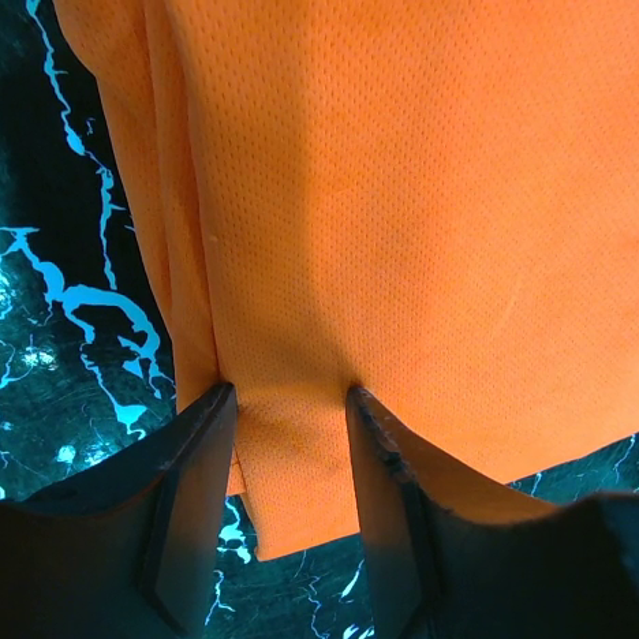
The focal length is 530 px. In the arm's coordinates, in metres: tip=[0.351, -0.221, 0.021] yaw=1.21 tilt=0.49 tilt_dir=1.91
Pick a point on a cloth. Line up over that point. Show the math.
Cloth: pixel (451, 208)
Going straight down, the gripper lands at: (287, 401)
Offset right in the image ≈ 0.037 m
Offset up in the image ≈ 0.055 m
Image right, in the arm's axes = (cos(yaw), sin(yaw)) = (cos(1.21), sin(1.21)) = (0.353, 0.936)
Image up, in the arm's axes = (-sin(yaw), cos(yaw)) = (-0.936, 0.353)
Move = offset right × image right + offset up × image up = 0.037 × (0.353, 0.936) + 0.055 × (-0.936, 0.353) = (-0.038, 0.054) m
New position = tip + move = (0.351, -0.221) + (-0.038, 0.054) = (0.313, -0.167) m
Distance to move = √((-0.038)² + 0.054²) = 0.066 m
Lined up already (within 0.02 m)? 0.066 ≥ 0.02, so no
